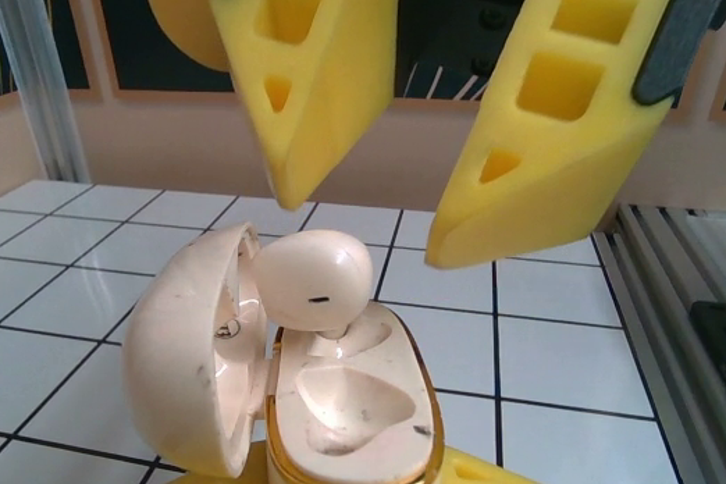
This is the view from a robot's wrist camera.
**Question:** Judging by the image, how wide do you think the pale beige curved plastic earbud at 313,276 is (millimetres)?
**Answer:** Best guess: 18 mm.

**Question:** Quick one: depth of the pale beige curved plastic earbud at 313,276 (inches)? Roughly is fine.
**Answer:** Roughly 3 in from the viewpoint.

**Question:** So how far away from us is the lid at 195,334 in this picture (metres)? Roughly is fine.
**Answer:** 0.07 m or so.

